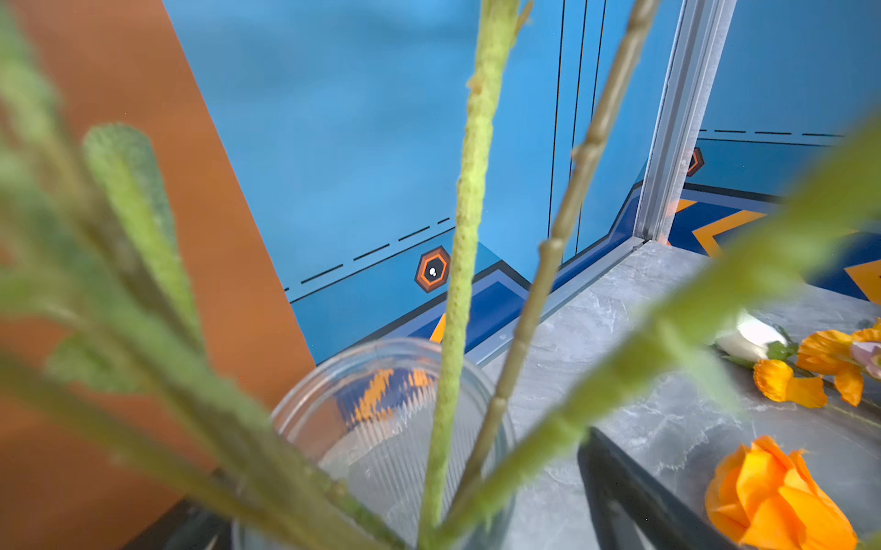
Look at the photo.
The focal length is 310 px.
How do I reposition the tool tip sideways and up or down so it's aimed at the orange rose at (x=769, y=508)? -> 19.7 cm to the right; 10.7 cm down
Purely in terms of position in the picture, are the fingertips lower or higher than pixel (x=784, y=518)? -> Higher
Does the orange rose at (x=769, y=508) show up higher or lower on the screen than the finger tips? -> Lower
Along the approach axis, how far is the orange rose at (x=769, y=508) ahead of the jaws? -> About 3.7 cm
